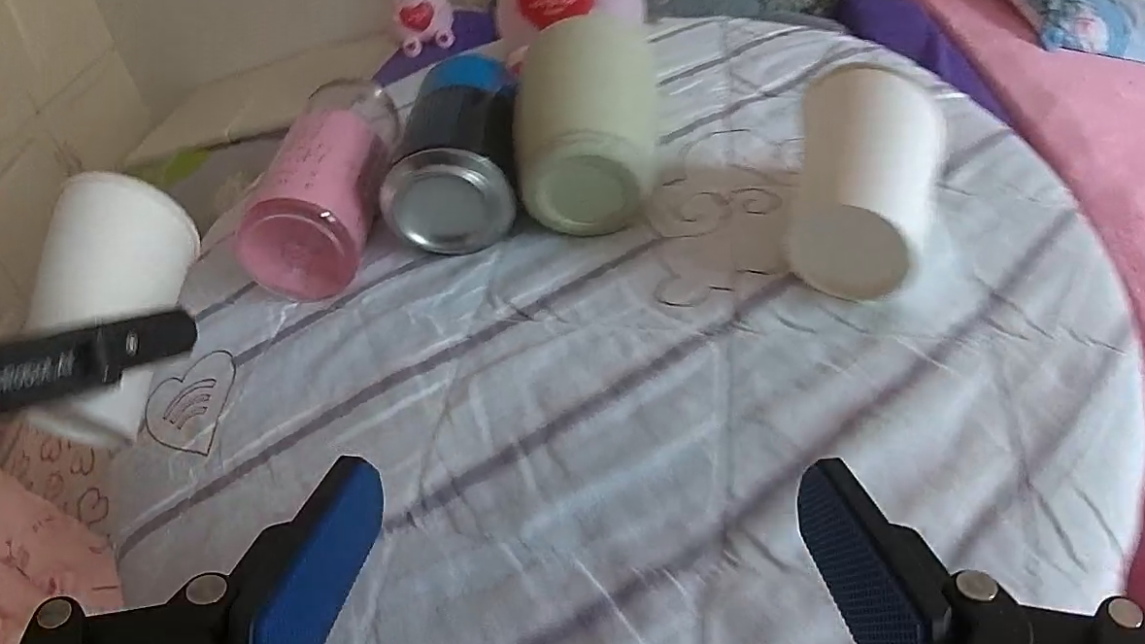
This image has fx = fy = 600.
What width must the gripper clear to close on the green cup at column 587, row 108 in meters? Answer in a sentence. I'd say 0.066 meters.
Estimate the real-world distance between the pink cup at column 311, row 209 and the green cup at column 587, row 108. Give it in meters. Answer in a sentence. I get 0.132 meters.
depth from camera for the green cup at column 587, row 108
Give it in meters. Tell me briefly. About 0.252 meters from the camera.
